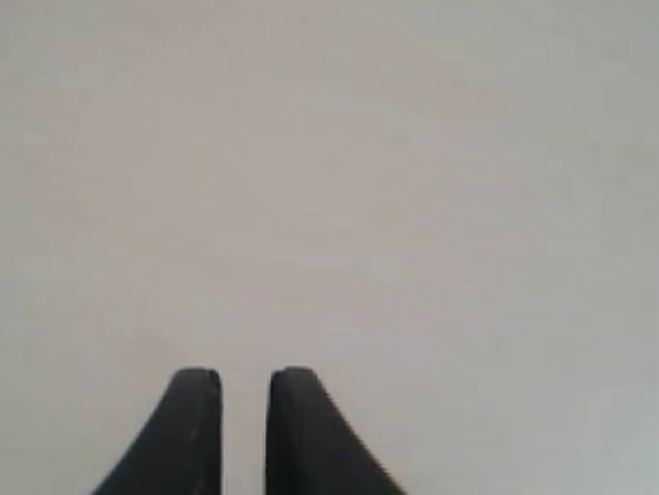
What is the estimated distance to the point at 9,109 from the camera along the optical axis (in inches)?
11.12

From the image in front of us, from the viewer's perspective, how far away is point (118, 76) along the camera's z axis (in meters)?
0.30

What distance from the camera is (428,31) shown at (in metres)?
0.36

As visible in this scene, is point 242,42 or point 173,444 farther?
point 242,42

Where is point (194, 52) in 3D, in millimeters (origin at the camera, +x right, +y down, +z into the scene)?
(-51, -74, 315)

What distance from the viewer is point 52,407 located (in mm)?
258

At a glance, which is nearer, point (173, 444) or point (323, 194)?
point (173, 444)

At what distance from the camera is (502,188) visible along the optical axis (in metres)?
0.34

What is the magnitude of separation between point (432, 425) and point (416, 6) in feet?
0.56

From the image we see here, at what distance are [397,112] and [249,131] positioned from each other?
0.06m

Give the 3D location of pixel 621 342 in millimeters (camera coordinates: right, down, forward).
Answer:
(109, 35, 338)

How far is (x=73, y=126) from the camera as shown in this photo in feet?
0.95

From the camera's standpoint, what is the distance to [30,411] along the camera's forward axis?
10.04 inches

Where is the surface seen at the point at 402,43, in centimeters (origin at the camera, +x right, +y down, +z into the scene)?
(3.0, -8.4, 35.0)

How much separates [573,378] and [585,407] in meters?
0.01

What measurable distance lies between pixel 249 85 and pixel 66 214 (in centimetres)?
8.7

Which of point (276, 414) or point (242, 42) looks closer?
point (276, 414)

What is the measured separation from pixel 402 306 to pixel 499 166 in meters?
0.07

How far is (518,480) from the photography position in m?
0.30

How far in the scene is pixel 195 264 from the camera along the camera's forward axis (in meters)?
0.29

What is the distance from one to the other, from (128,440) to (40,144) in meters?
0.10
